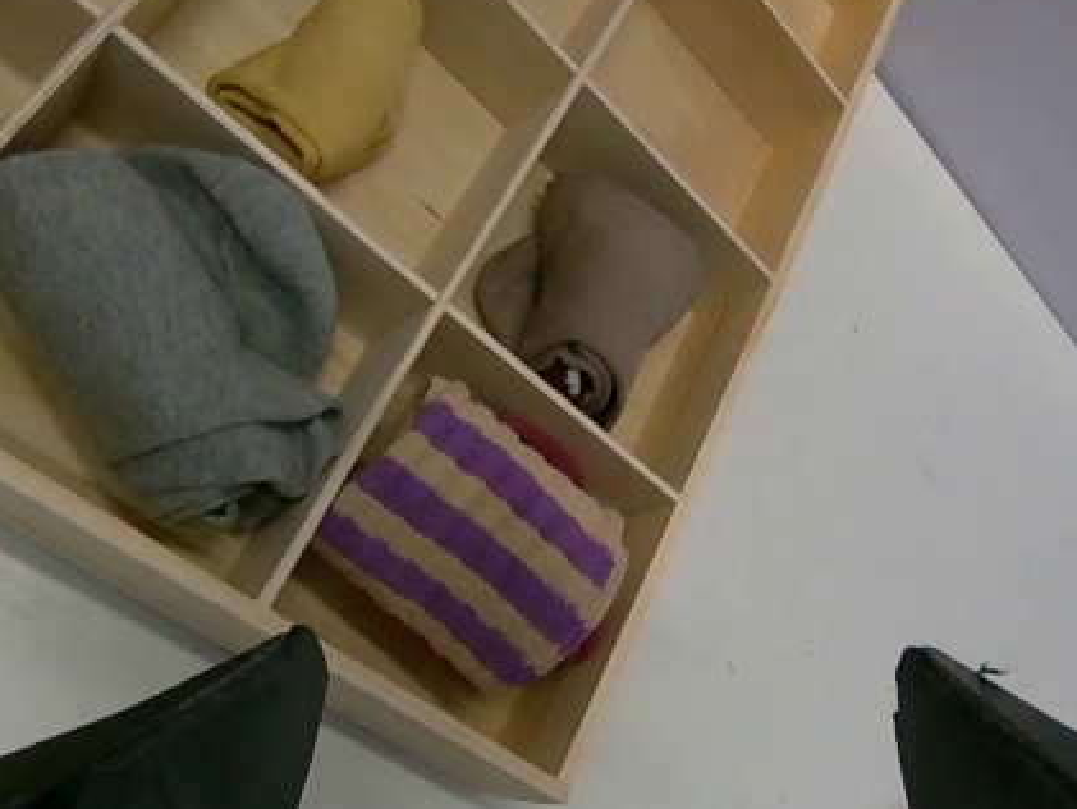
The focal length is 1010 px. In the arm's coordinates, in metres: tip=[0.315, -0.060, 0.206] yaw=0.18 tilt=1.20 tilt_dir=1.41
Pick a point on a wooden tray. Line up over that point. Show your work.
Wooden tray: at (686, 62)
Going straight down, the gripper lands at: (200, 696)
Error right in the picture ≈ 0.177 m
Error up in the picture ≈ 0.288 m
Picture right, in the arm's axes = (cos(yaw), sin(yaw)) = (cos(0.18), sin(0.18)) = (0.984, 0.179)
Picture up, in the arm's axes = (-sin(yaw), cos(yaw)) = (-0.179, 0.984)
Move = error right · picture right + error up · picture up = 0.177 · (0.984, 0.179) + 0.288 · (-0.179, 0.984) = (0.123, 0.315) m
Target = tip + move = (0.315, -0.060) + (0.123, 0.315) = (0.438, 0.255) m
Distance to move = √(0.123² + 0.315²) = 0.338 m
Already lined up (within 0.02 m)? 0.338 ≥ 0.02, so no
